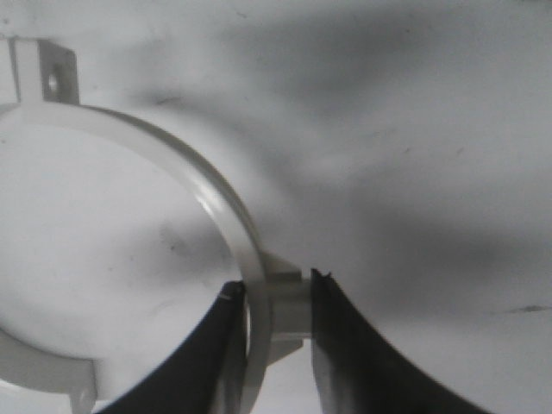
Operator: How far is the surface at (427, 105) from me, looking through this camera? Roughly is fine. Reply in plain English.
Robot: The camera is 161 mm from the surface at (427, 105).
Operator: Depth order question: does the surface at (130, 67) come after the surface at (406, 387) going away from the camera?
Robot: Yes
Operator: How far off is the surface at (338, 258) from whoever took this picture? Roughly is fine. Reply in plain English.
Robot: The depth is 175 mm.
